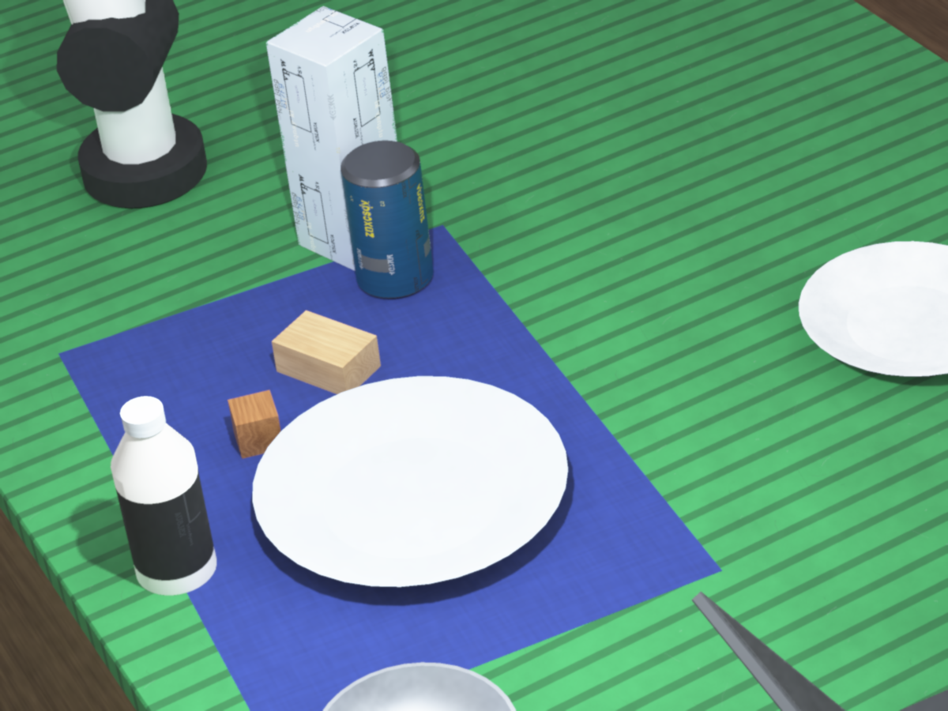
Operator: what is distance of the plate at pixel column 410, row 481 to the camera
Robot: 6.2 feet
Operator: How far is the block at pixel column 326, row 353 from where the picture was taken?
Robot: 6.5 feet
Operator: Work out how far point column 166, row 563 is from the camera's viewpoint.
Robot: 5.9 feet
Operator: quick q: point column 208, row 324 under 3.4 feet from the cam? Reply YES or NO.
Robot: NO
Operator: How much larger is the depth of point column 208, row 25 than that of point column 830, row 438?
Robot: 1.9 feet
